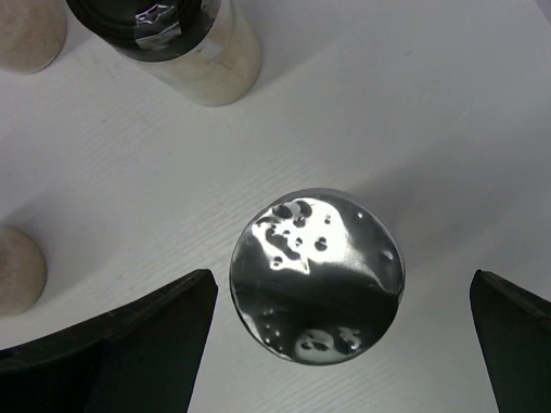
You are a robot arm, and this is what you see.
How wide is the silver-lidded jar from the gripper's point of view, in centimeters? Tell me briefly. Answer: The silver-lidded jar: about 5.5 centimetres.
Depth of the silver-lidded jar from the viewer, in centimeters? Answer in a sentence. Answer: It's 13.4 centimetres away.
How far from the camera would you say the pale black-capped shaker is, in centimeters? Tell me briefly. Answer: Somewhere near 17.5 centimetres.
